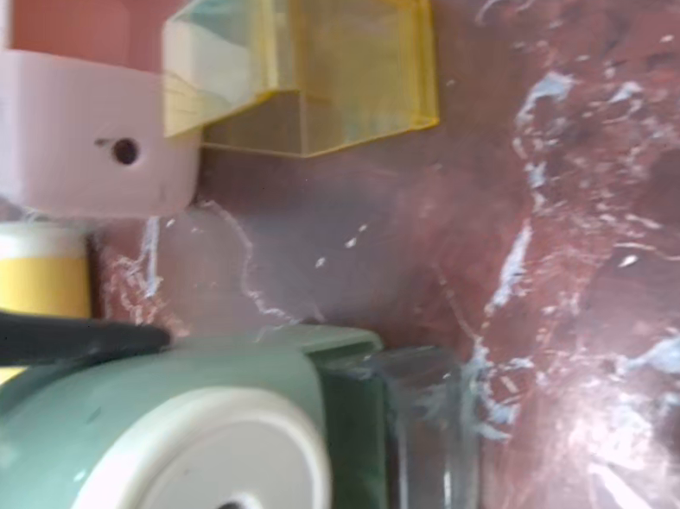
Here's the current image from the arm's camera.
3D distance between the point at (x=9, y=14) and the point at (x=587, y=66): 17.4 cm.
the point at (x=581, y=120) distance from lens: 12.3 cm.
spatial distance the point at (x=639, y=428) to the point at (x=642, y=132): 6.1 cm.
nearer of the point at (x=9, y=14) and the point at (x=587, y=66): The point at (x=587, y=66).
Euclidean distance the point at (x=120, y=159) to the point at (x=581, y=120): 15.9 cm.
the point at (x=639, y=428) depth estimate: 11.5 cm.
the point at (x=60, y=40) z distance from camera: 21.8 cm.
